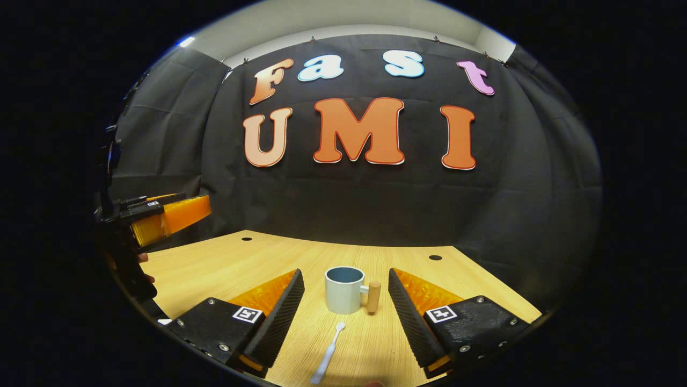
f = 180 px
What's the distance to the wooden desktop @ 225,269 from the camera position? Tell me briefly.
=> The camera is separated from the wooden desktop @ 225,269 by 41.0 cm.
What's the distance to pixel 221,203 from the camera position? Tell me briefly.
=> The camera is separated from pixel 221,203 by 77.6 cm.
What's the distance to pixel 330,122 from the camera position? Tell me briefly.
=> The camera is separated from pixel 330,122 by 65.4 cm.
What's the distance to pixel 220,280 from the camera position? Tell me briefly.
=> The camera is separated from pixel 220,280 by 33.8 cm.
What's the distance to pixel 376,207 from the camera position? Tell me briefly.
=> The camera is separated from pixel 376,207 by 71.3 cm.
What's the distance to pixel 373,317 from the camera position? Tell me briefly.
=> The camera is separated from pixel 373,317 by 26.9 cm.
